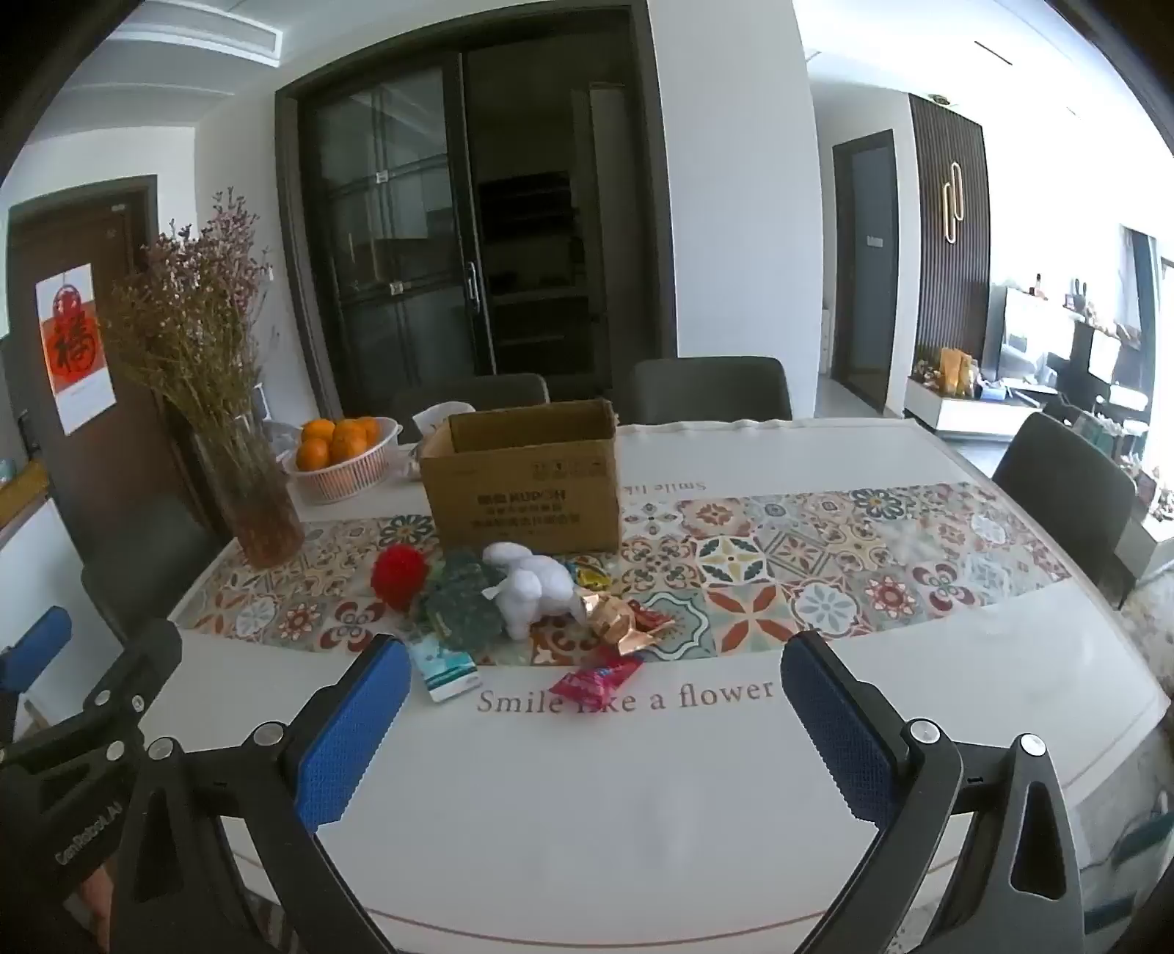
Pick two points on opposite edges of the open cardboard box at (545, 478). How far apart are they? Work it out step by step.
Physical size ≈ 22.7 cm
Edge pixels: (423, 483), (617, 476)
Size in pixels = sqrt((617 - 423)^2 + (483 - 476)^2) = 194 px
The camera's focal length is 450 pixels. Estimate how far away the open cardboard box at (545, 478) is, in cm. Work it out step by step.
Distance = focal length * physical size / size in pixels = 450 * 22.7 / 194 = 52.7 cm
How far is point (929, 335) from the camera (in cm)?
215.2
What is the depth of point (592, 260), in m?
1.667
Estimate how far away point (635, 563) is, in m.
0.547
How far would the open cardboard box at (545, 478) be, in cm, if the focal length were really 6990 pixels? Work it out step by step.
Distance = focal length * physical size / size in pixels = 6990 * 22.7 / 194 = 817.9 cm
